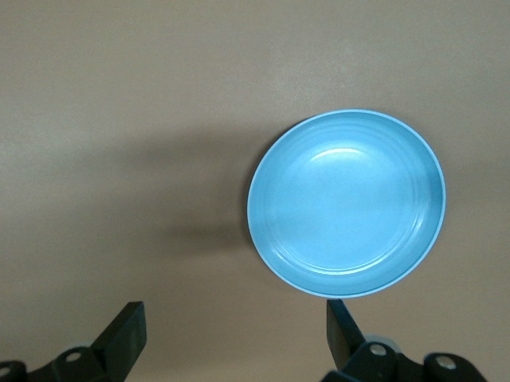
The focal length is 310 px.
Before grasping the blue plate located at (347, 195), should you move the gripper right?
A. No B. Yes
B.
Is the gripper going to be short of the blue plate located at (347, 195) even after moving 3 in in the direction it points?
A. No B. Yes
B.
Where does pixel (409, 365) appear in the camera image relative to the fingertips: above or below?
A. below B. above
A.
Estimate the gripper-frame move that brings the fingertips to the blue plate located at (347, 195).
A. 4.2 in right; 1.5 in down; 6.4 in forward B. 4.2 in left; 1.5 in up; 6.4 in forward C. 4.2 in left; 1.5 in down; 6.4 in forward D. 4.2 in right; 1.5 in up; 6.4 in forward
D.
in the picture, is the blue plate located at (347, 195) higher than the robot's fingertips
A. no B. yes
B.
